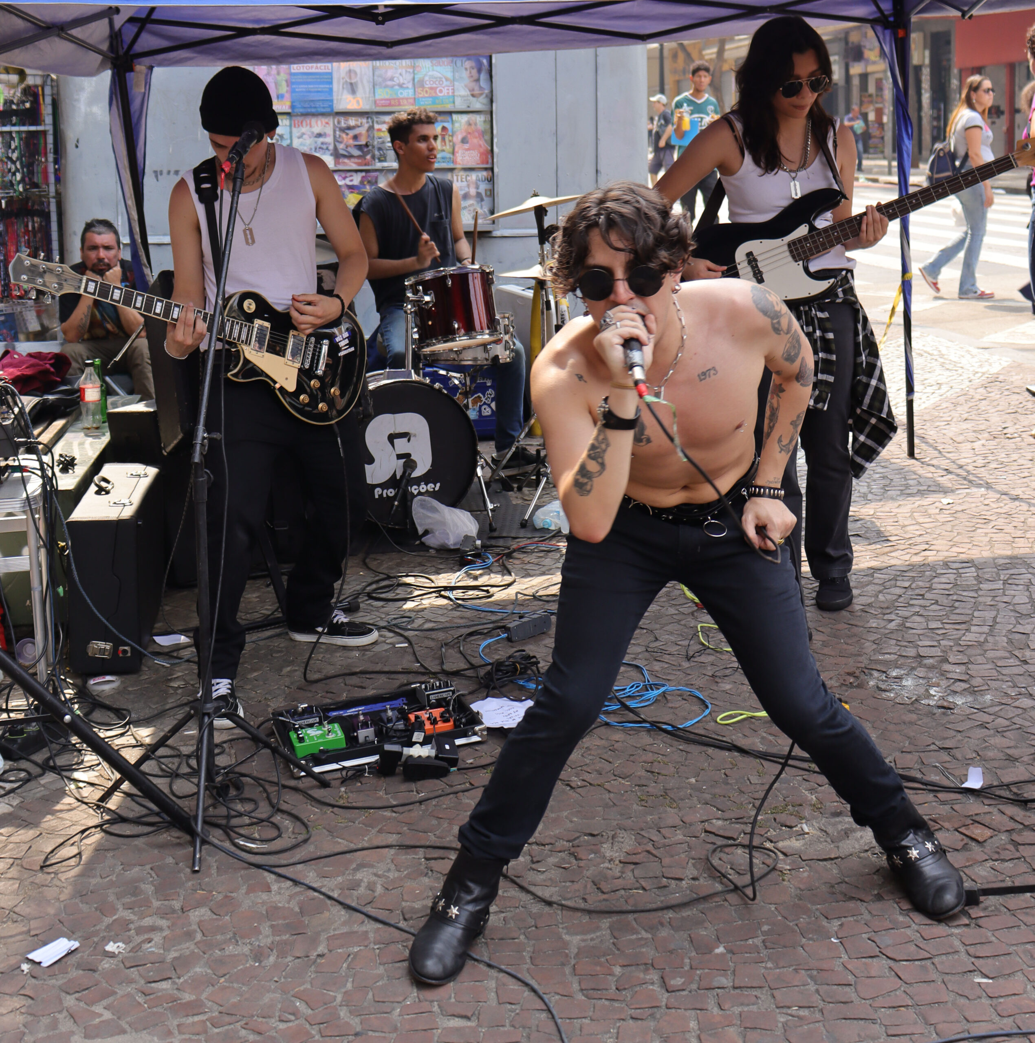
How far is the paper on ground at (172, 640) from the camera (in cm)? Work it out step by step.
Edge pixels: (154, 642), (191, 638)
Actual size ≈ 15.8 cm
Apparent size = √((191 - 154)² + (642 - 638)²) = 37 px
Focal length ≈ 1180 px
Depth = focal length × actual size / apparent size = 1180 × 15.8 / 37 = 503.9 cm
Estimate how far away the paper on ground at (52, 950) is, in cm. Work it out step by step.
Edge pixels: (32, 962), (75, 940)
Actual size ≈ 12.1 cm
Apparent size = √((75 - 32)² + (962 - 940)²) = 48 px
Depth = focal length × actual size / apparent size = 1180 × 12.1 / 48 = 297.5 cm
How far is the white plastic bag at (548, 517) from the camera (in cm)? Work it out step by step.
Edge pixels: (532, 519), (567, 519)
Actual size ≈ 19.2 cm
Apparent size = 567 - 532 = 35 px
Depth = focal length × actual size / apparent size = 1180 × 19.2 / 35 = 647.3 cm
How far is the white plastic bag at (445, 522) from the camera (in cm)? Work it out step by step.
Edge pixels: (411, 508), (477, 532)
Actual size ≈ 37.1 cm
Apparent size = √((477 - 411)² + (532 - 508)²) = 70 px
Depth = focal length × actual size / apparent size = 1180 × 37.1 / 70 = 625.4 cm
